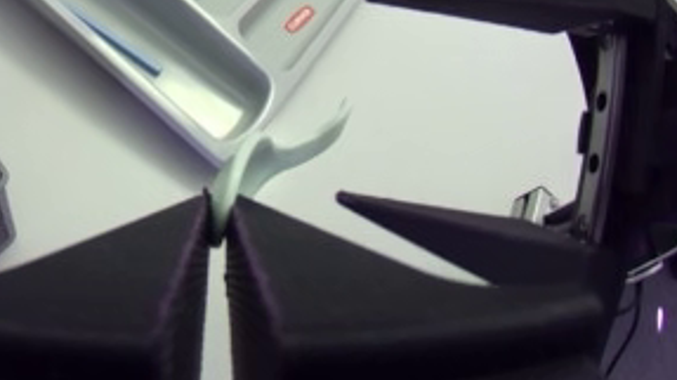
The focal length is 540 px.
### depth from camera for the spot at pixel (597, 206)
16.2cm

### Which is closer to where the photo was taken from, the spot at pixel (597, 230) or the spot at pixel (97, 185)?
The spot at pixel (597, 230)

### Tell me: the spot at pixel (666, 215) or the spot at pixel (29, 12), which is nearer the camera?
The spot at pixel (666, 215)

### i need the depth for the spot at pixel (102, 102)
36.7cm

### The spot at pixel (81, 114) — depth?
35.7cm

